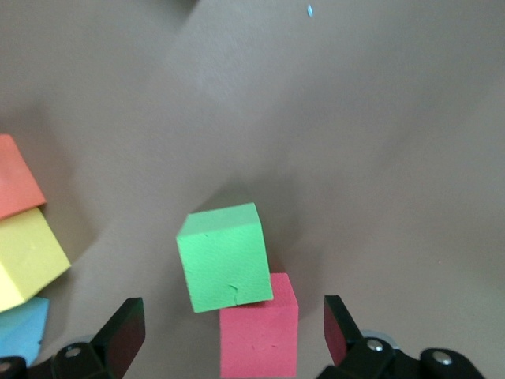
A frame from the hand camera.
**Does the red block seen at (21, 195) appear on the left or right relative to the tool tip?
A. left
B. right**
A

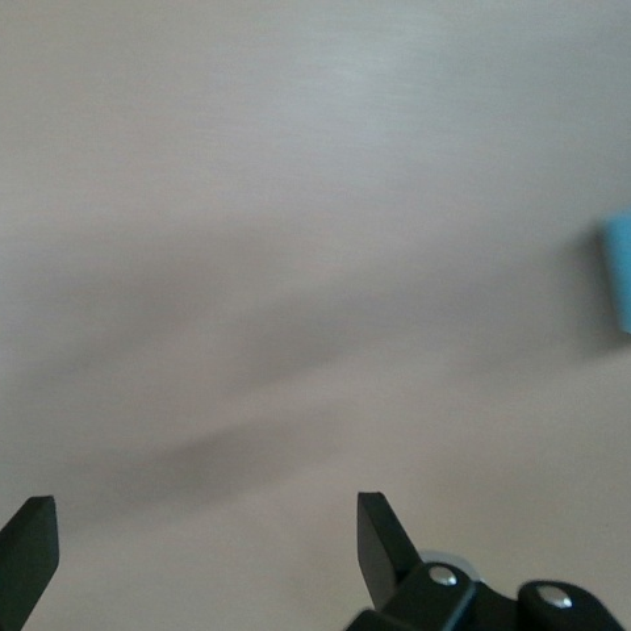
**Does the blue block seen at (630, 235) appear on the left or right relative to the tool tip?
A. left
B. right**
B

